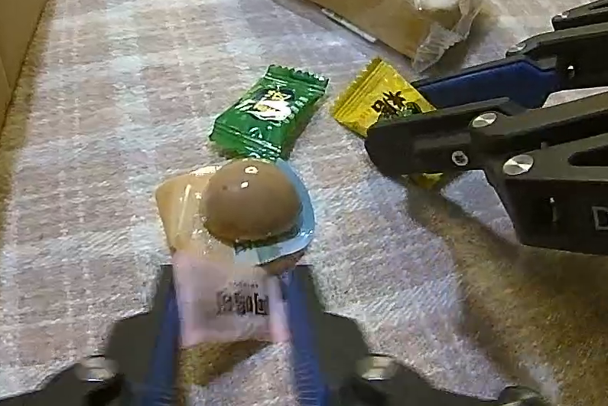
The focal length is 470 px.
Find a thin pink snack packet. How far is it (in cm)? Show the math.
Position in the image: (226, 300)
Edge pixels: (228, 261), (232, 341)
Apparent span = √((232 − 228)² + (341 − 261)²) = 80 px
Physical span ≈ 2.2 cm
Depth = focal length × physical span ÷ apparent span = 470 × 2.2 ÷ 80 = 12.9 cm
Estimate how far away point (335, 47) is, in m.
0.190
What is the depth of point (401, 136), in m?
0.138
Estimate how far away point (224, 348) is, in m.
0.115
